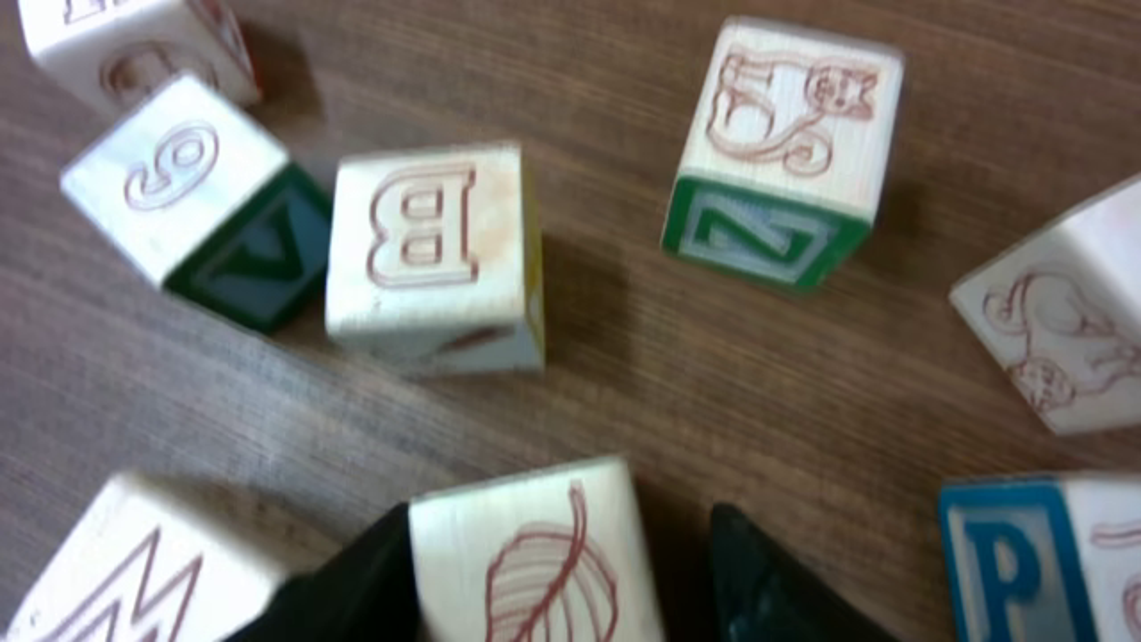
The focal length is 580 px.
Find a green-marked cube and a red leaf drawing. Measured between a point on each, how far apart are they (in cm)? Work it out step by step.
Green-marked cube: at (778, 188), depth ≈ 8.6 cm
Red leaf drawing: at (553, 582), depth ≈ 7.0 cm
Gap across the image ≈ 6.1 cm
Depth gap = 8.6 − 7.0 = 1.6 cm
Distance = √(gap across the image² + depth gap²) = √(6.1² + 1.6²) = 6.3 cm
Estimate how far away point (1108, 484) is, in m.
0.071
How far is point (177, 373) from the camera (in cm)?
11.6
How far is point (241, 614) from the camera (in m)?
0.072
